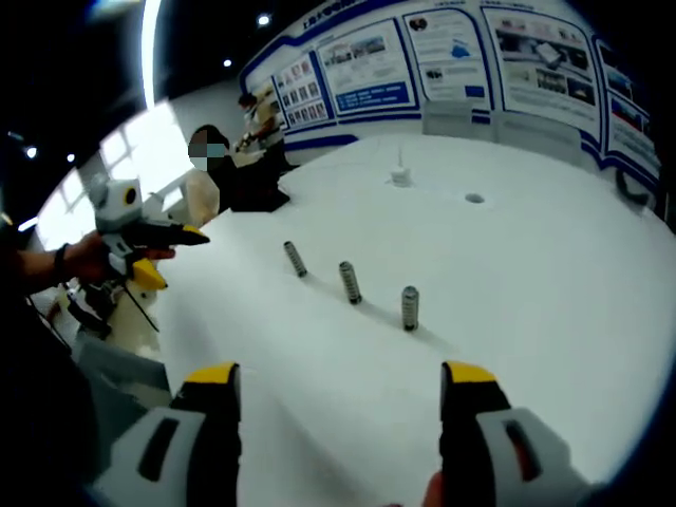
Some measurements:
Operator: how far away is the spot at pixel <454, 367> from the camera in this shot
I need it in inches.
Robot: 3.8 inches
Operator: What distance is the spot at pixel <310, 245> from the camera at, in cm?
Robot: 37.5 centimeters
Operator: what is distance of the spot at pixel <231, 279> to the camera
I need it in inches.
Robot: 14.2 inches
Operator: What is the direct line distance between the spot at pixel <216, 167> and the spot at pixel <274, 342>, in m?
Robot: 1.035 meters
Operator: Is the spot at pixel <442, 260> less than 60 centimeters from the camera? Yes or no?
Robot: yes
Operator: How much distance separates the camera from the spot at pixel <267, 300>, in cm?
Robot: 29.9 centimeters
